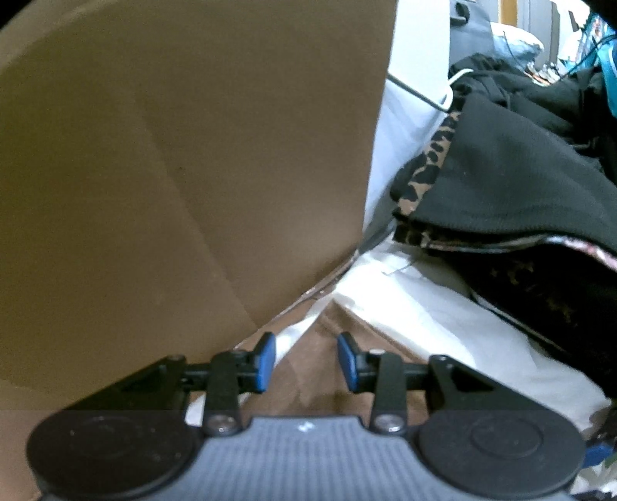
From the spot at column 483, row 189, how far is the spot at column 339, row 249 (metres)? About 0.108 m.
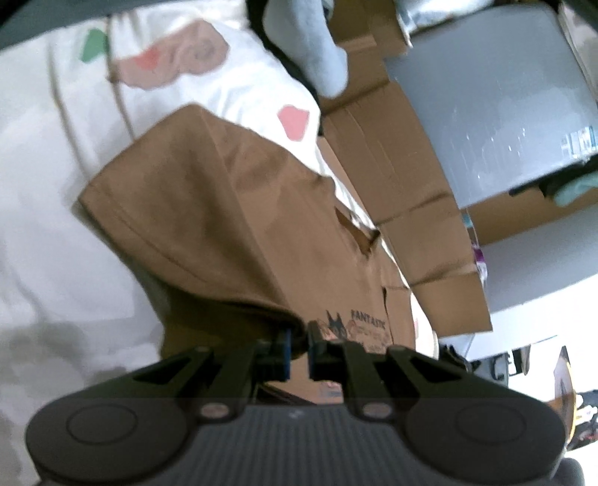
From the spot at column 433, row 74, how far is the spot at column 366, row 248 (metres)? About 0.446 m.
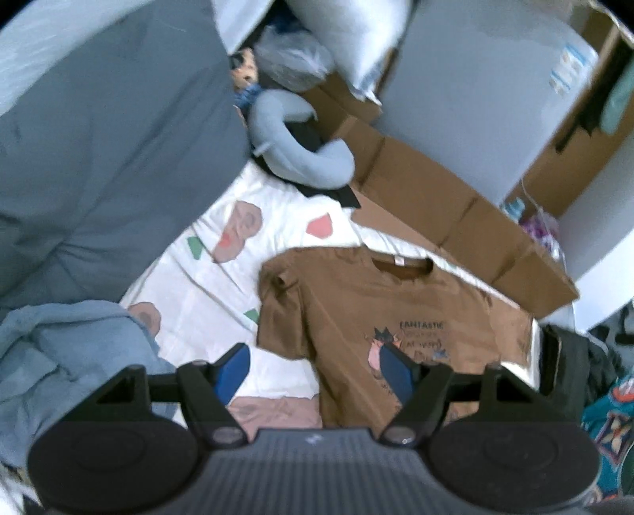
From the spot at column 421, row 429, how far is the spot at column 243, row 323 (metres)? About 0.480 m.
